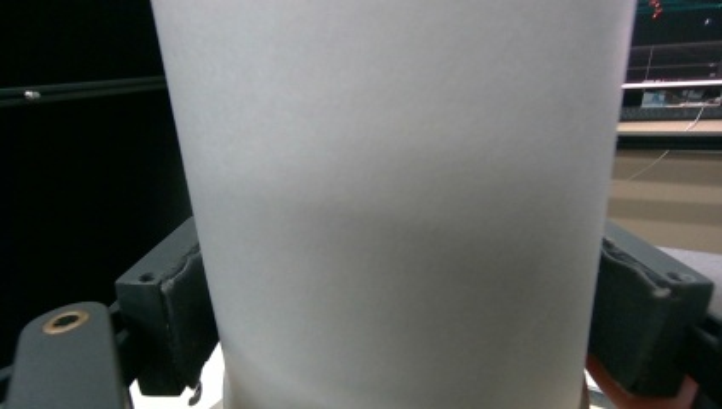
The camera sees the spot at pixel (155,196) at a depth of 118 centimeters.
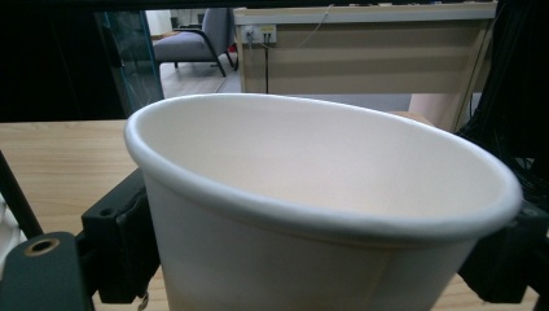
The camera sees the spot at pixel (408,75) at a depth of 148 centimeters.
